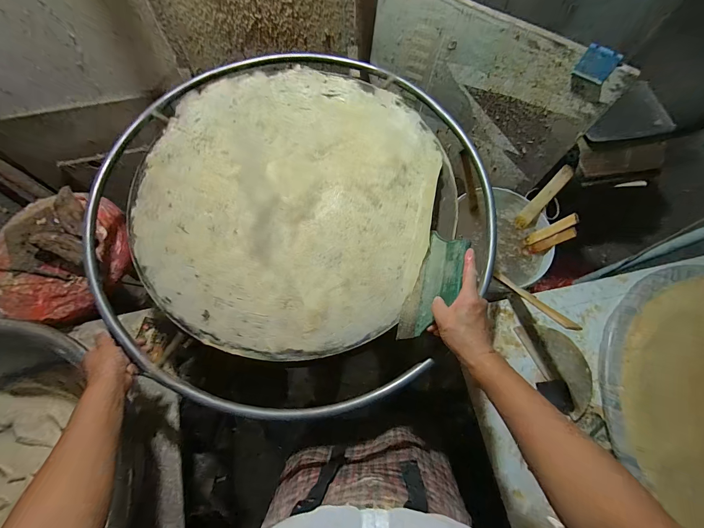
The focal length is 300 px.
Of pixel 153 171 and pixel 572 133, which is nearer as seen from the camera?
pixel 153 171

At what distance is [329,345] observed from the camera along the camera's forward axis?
51.1 centimetres

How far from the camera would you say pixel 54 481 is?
0.317m

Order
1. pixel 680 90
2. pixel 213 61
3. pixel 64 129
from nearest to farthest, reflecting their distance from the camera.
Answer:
pixel 213 61 → pixel 64 129 → pixel 680 90

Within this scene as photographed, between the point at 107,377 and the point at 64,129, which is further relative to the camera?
the point at 64,129

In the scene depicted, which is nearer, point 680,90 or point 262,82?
point 262,82

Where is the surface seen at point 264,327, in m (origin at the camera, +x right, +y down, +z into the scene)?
(-0.152, 0.109, 0.521)

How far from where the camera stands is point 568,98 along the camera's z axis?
0.709 metres

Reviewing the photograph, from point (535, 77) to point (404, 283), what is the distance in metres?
0.608

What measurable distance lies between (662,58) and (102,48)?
6.263 feet

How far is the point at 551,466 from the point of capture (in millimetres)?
320

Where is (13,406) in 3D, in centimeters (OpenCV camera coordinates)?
(-72.4, 30.6, 64.5)

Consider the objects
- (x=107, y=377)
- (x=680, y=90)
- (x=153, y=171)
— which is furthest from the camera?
(x=680, y=90)

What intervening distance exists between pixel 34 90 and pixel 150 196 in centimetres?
63.1

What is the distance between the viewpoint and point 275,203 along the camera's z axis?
58.7 centimetres

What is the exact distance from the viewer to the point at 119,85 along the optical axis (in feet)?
2.779

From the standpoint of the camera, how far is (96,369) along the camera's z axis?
1.443 ft

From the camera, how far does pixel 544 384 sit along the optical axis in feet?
2.169

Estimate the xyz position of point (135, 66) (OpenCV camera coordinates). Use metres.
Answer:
(-0.584, -0.531, 0.812)

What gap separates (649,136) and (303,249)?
132.7 cm

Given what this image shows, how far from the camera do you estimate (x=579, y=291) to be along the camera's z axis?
2.589ft

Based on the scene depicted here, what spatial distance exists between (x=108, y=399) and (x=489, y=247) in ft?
2.232

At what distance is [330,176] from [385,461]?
562 millimetres
